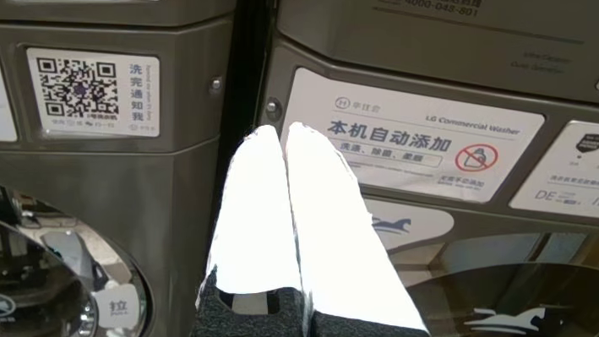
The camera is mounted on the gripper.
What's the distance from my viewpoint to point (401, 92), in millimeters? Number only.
426
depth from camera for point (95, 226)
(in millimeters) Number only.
567
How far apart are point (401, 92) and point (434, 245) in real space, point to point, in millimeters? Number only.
205
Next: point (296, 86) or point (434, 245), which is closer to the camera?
point (296, 86)
